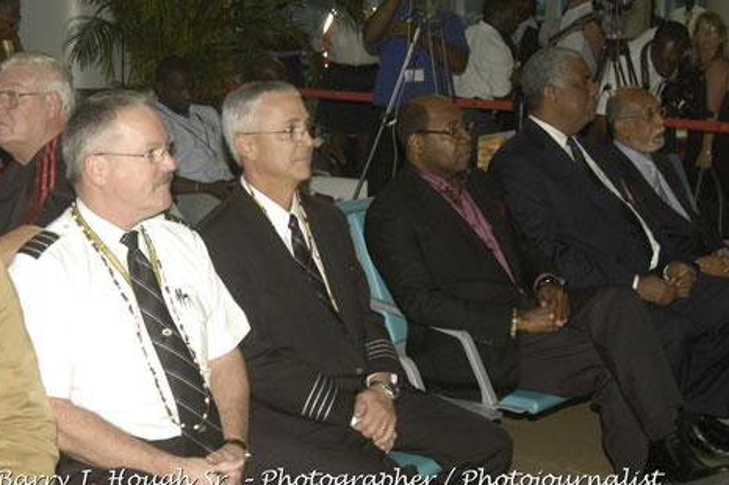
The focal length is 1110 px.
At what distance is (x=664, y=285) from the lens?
436cm

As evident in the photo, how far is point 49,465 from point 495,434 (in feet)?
5.02

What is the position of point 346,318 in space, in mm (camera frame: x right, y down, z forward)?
(-55, 230, 3361)

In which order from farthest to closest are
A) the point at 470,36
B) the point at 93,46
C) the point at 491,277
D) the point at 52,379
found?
the point at 470,36, the point at 93,46, the point at 491,277, the point at 52,379

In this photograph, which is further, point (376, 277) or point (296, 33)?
point (296, 33)

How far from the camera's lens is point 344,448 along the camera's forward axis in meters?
3.07

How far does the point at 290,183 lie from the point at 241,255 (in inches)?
12.6

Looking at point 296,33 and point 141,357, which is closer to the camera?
point 141,357

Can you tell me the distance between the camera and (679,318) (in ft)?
14.4

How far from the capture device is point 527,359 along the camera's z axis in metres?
3.88

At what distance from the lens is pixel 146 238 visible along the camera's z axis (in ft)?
9.28

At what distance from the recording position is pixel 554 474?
4531 millimetres

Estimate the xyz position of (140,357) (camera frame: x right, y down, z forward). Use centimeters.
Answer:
(-54, 28, 265)

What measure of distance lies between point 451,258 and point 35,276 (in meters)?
1.69

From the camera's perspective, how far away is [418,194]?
12.8 feet

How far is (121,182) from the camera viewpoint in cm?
273

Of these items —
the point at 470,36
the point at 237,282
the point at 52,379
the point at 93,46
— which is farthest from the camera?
the point at 470,36

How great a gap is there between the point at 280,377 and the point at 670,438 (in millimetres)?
1755

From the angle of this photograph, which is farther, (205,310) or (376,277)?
(376,277)

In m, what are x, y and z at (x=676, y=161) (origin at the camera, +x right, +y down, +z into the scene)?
(1.48, -0.38, 5.45)

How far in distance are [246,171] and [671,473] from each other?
1925mm

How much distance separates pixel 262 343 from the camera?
3142mm

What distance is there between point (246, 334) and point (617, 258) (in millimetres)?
2013
